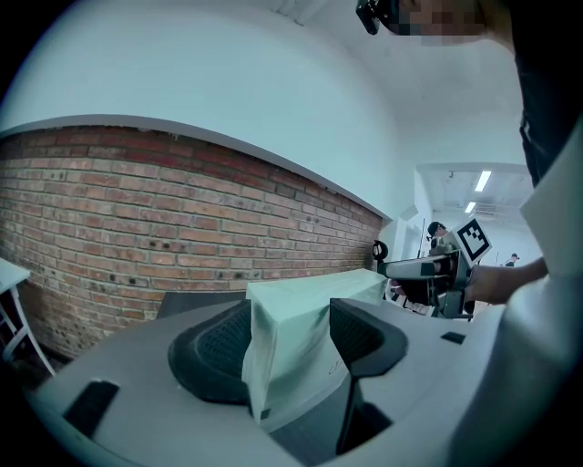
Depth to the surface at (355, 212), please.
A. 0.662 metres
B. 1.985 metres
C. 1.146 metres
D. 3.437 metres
C
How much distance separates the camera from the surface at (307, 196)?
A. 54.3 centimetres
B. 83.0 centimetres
B
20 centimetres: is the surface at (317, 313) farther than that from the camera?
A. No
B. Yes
A
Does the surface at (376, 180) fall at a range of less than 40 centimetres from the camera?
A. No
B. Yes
A
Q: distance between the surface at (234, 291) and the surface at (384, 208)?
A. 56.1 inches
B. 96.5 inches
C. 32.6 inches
A
